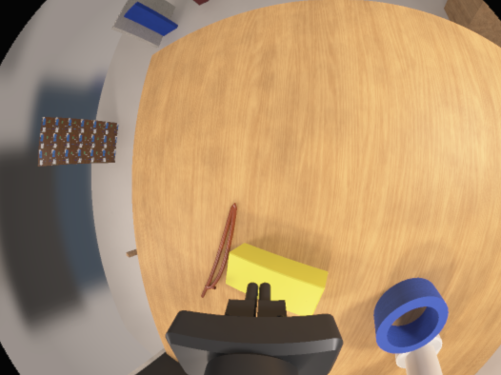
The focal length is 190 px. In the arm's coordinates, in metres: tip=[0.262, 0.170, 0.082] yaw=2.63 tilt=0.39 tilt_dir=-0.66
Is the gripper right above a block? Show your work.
Block: at (279, 274)
Going straight down, the gripper lands at: (286, 252)
Gap right in the image: about 0.005 m, after correcting for the viewing angle (in raw pixels, the point is left of the landing spot)
Gap up in the image: about -0.011 m
Image right, in the arm's axes = (cos(yaw), sin(yaw)) = (cos(2.63), sin(2.63)) = (-0.872, 0.490)
Image up, in the arm's axes = (-sin(yaw), cos(yaw)) = (-0.490, -0.872)
Move = gap right * image right + gap up * image up = 0.005 * (-0.872, 0.490) + (-0.011) * (-0.490, -0.872) = (0.001, 0.012) m
New position = tip + move = (0.262, 0.170) + (0.001, 0.012) = (0.263, 0.182) m
Distance to move = sqrt(0.001^2 + 0.012^2) = 0.012 m
Lined up (within 0.02 m)? 0.012 < 0.02, so yes
